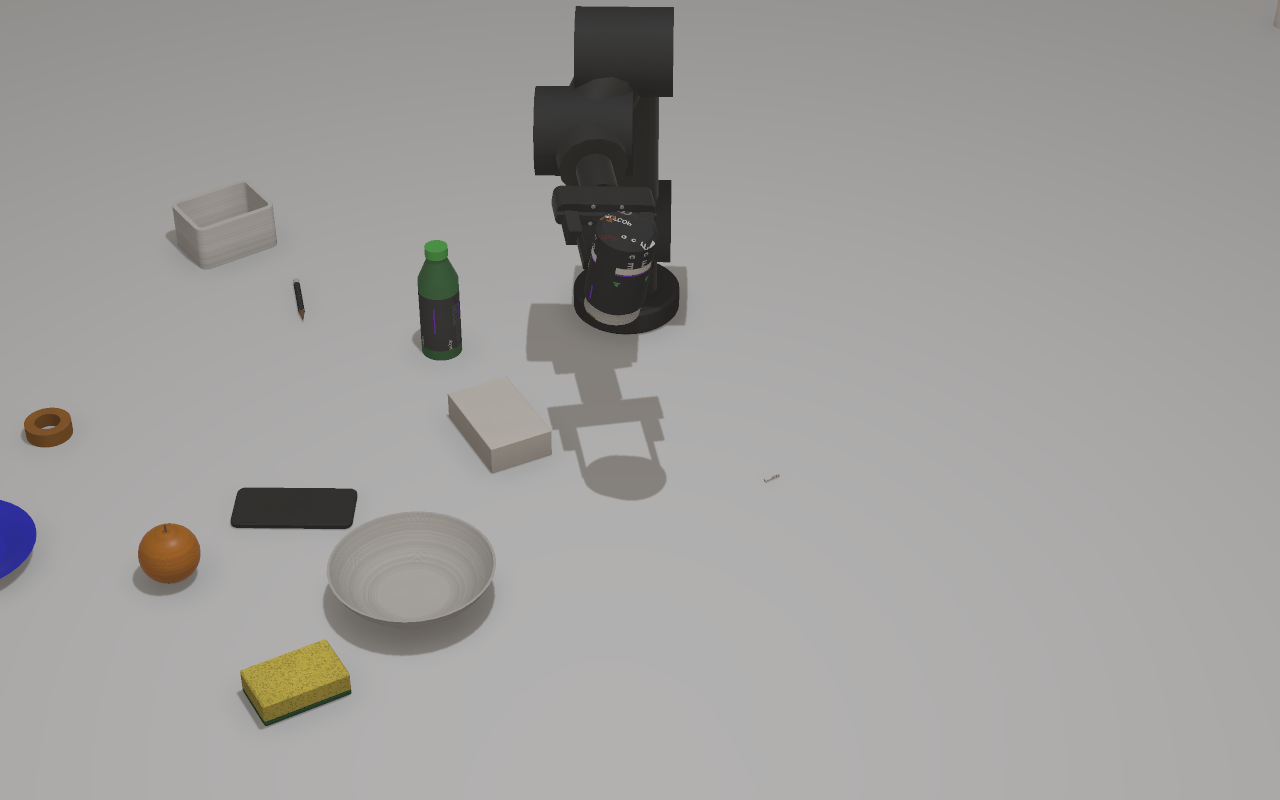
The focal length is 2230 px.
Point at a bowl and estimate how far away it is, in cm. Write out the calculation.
Pixel: (411, 569)
Opposite edges: (327, 570), (494, 570)
Apparent size = 494 - 327 = 167 px
True size: about 19.0 cm
Depth = focal length * true size / apparent size = 2230 * 19.0 / 167 = 253.7 cm
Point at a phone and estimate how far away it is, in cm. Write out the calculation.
Pixel: (294, 508)
Opposite edges: (233, 507), (354, 508)
Apparent size = sqrt((354 - 233)^2 + (508 - 507)^2) = 121 px
True size: about 14.5 cm
Depth = focal length * true size / apparent size = 2230 * 14.5 / 121 = 267.2 cm
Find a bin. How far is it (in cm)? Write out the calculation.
Pixel: (224, 224)
Opposite edges: (177, 240), (272, 208)
Apparent size = sqrt((272 - 177)^2 + (240 - 208)^2) = 100 px
True size: about 14.0 cm
Depth = focal length * true size / apparent size = 2230 * 14.0 / 100 = 312.2 cm
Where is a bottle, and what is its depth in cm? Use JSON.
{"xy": [439, 304], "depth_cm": 287.9}
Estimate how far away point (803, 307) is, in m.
3.034
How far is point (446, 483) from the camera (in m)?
2.725
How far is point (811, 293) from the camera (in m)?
3.062
